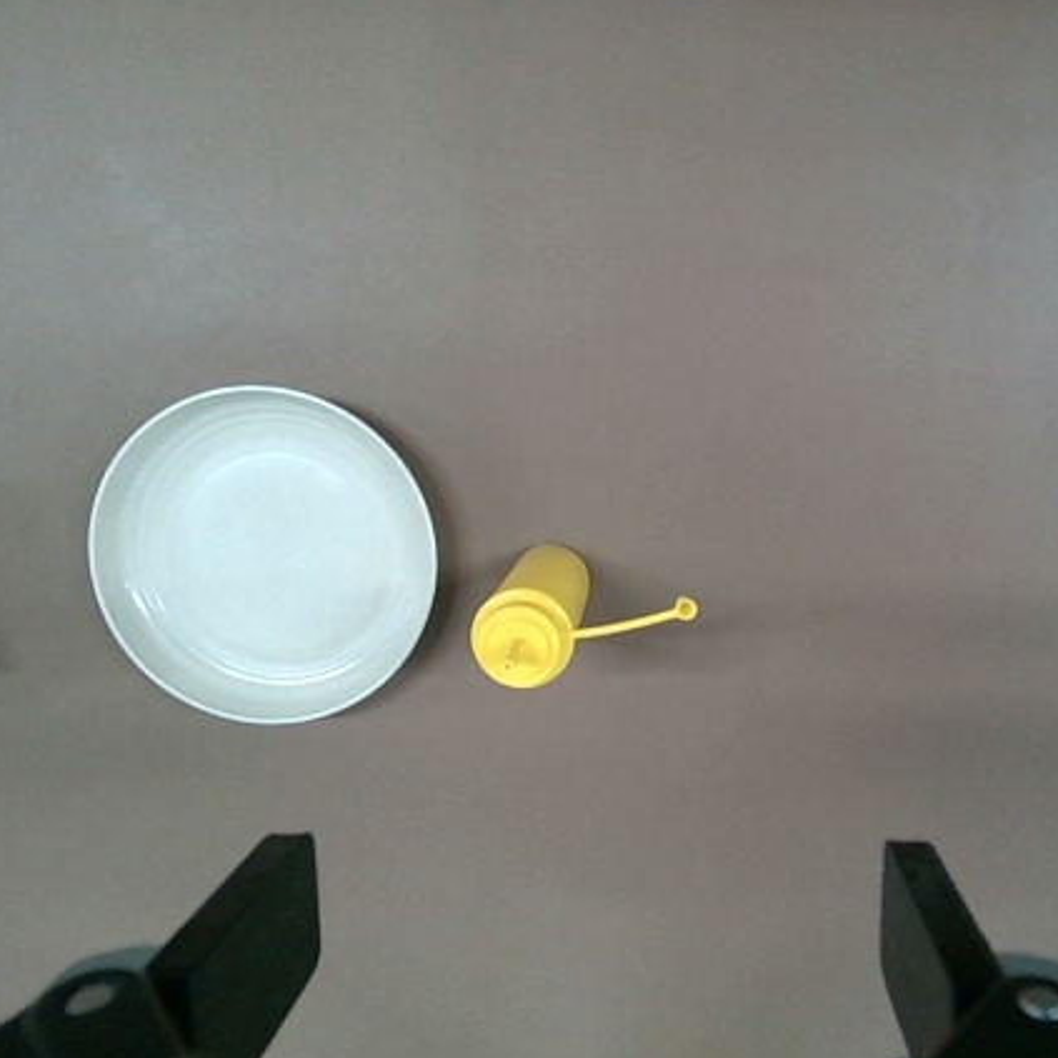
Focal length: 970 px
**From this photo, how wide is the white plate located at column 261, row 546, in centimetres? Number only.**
19.8

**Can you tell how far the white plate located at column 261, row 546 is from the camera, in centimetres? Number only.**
57.4

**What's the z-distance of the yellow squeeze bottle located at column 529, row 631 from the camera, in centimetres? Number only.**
43.6

